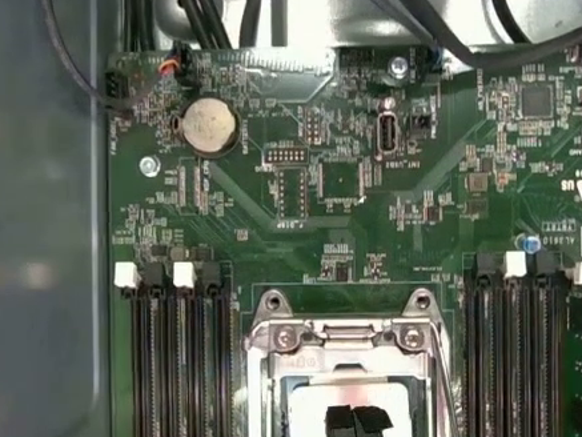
<question>Depth reading at the spot at pixel (149, 160), in cm?</question>
<answer>roughly 20.2 cm</answer>
<question>How long would a straight line from the circuit board at (337, 183) to the cpu cover at (345, 336) be, in cm?</question>
<answer>roughly 5.7 cm</answer>
<question>Give me the depth of the cpu cover at (345, 336). Report lengths in cm.</question>
<answer>roughly 19.1 cm</answer>
<question>Which one is closer to the lens, the spot at pixel (8, 348) or the circuit board at (337, 183), in this image?</question>
<answer>the spot at pixel (8, 348)</answer>
